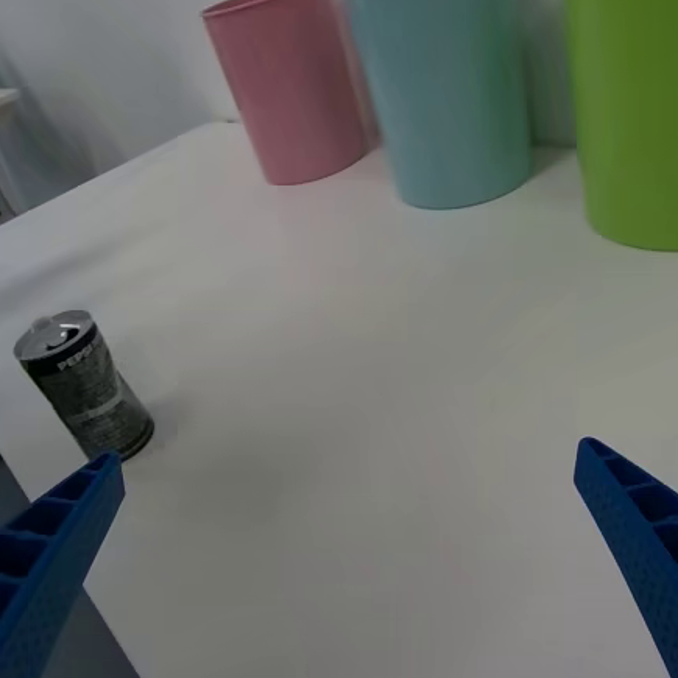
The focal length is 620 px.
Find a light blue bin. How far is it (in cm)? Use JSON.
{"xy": [441, 55], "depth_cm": 53.6}
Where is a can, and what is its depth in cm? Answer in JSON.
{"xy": [72, 363], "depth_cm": 38.4}
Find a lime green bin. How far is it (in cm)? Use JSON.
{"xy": [644, 13], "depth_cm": 38.1}
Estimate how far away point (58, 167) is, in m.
2.270
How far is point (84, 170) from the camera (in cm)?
206.0
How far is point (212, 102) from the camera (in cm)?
118.1
